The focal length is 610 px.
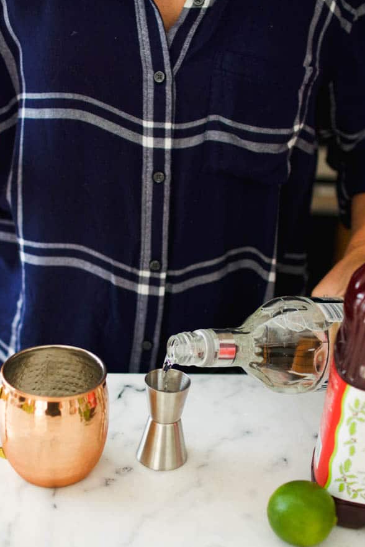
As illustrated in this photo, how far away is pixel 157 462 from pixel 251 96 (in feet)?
1.98

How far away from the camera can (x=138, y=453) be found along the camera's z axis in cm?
72

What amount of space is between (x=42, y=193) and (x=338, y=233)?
4.53ft

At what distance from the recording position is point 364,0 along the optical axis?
3.38 ft

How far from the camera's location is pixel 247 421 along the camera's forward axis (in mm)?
804

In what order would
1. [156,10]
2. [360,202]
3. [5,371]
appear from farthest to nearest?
[360,202] → [156,10] → [5,371]

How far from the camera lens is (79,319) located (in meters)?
1.07

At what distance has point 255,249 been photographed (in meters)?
1.11

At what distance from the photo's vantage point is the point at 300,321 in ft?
2.45

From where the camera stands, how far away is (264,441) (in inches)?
30.3

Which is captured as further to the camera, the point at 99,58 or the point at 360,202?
the point at 360,202

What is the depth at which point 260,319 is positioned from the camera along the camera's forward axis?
2.50 ft

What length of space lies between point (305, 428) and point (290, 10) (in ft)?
2.13

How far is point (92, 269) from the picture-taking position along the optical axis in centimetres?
104

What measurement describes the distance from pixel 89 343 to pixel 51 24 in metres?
0.52

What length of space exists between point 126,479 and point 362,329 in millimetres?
312

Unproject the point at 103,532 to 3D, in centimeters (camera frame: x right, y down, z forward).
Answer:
(-8, 26, 61)

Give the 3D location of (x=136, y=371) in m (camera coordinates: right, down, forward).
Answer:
(-0.08, 0.18, 1.10)

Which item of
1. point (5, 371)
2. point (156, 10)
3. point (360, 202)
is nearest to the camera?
point (5, 371)

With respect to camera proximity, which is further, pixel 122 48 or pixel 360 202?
pixel 360 202

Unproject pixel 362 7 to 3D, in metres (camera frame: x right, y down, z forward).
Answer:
(0.30, -0.45, 1.03)

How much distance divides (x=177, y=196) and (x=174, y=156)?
0.07 metres

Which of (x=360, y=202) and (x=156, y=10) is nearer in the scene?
(x=156, y=10)
